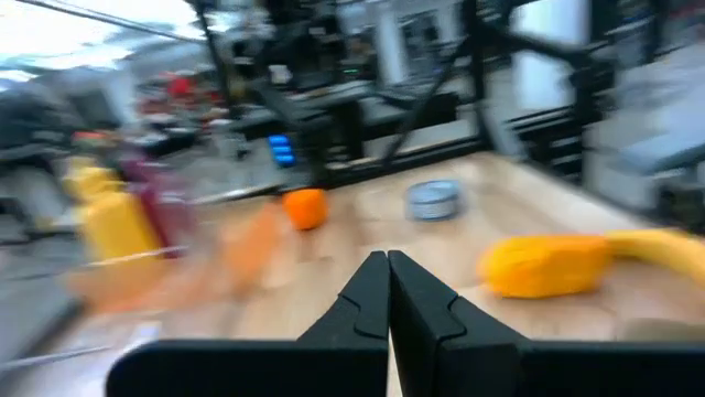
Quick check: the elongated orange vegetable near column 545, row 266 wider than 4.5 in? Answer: No
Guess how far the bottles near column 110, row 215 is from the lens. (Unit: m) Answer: 0.486 m
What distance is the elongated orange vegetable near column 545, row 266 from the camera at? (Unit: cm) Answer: 31.5 cm
